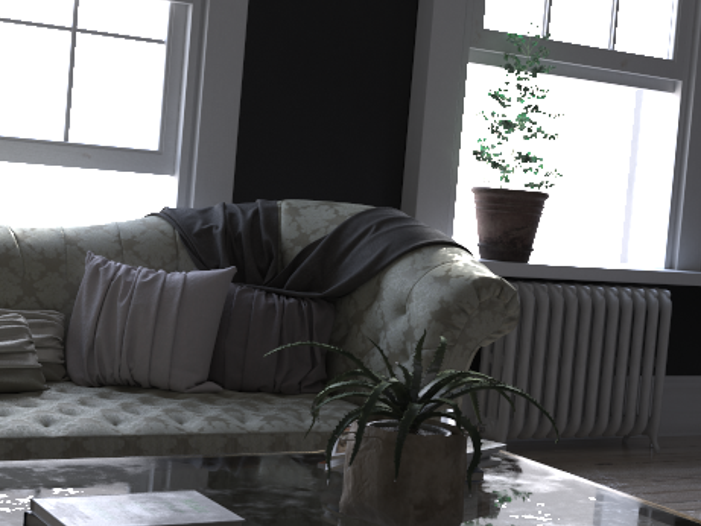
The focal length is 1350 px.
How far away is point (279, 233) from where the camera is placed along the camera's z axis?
5.14 metres

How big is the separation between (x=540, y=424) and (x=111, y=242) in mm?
2455

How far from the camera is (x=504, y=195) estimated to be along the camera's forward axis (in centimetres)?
626

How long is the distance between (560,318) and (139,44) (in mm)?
2339

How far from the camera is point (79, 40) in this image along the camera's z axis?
5457mm

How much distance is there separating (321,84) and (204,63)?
651mm

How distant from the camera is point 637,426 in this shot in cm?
674

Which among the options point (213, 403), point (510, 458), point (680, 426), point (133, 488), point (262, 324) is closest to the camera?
point (133, 488)

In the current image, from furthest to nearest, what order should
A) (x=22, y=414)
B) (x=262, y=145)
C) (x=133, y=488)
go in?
(x=262, y=145) > (x=22, y=414) > (x=133, y=488)

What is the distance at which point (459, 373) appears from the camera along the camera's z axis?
101 inches

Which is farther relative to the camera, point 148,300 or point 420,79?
point 420,79

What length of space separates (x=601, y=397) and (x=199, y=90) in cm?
250

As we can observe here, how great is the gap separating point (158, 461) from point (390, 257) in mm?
2010

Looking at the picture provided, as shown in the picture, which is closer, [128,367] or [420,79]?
[128,367]

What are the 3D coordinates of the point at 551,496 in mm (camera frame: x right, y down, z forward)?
(439, 510, 2940)

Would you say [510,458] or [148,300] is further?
[148,300]

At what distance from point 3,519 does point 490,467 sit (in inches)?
48.9

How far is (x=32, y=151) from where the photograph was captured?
5.38 meters

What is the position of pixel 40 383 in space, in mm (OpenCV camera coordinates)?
(-1001, 390, 4382)

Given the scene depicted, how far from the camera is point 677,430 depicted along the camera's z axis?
288 inches

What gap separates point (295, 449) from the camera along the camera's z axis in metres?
4.25

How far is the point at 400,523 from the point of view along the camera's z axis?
8.16 ft

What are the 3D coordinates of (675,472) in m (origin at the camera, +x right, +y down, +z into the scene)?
(1.53, 0.98, 6.30)
